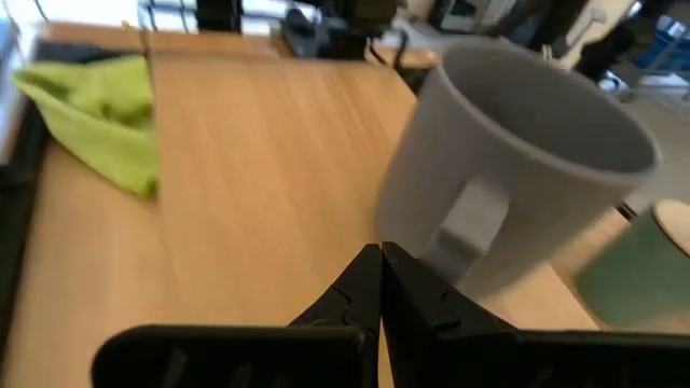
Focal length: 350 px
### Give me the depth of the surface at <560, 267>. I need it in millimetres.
415 mm.

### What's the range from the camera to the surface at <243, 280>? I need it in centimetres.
The depth is 15.5 cm.

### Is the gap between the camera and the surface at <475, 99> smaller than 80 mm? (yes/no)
No.

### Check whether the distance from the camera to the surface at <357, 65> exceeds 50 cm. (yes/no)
No.

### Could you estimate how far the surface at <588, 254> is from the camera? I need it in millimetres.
Looks like 445 mm.

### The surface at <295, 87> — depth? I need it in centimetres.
About 25.6 cm.

